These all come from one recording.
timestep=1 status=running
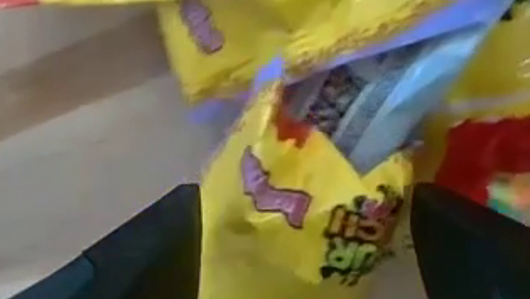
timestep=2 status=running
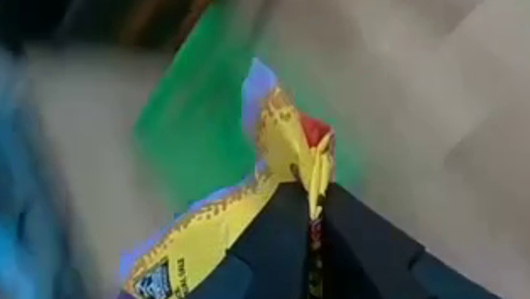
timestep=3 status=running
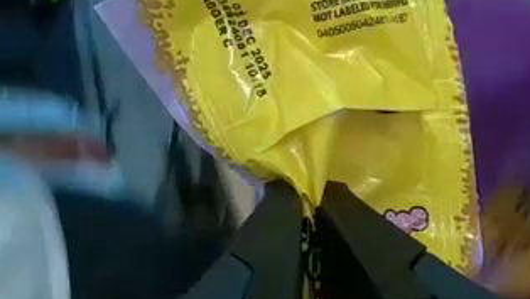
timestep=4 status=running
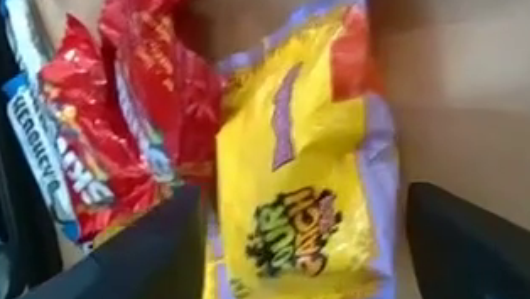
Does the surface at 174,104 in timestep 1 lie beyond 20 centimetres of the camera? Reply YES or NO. NO
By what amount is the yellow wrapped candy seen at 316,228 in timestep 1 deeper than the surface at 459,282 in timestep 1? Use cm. around 2.1 centimetres
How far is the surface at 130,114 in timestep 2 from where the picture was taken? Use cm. around 50.0 centimetres
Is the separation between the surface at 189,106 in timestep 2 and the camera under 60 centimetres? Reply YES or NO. YES
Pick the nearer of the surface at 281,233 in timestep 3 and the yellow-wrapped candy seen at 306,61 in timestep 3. the surface at 281,233 in timestep 3
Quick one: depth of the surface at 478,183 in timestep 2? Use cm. around 29.7 centimetres
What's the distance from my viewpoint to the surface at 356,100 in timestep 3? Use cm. around 10.9 centimetres
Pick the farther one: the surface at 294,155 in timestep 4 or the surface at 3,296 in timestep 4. the surface at 3,296 in timestep 4
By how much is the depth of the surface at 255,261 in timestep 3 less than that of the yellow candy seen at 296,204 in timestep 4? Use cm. 4.5 centimetres
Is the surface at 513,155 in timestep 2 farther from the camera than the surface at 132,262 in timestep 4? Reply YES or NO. YES
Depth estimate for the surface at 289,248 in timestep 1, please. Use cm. around 11.0 centimetres
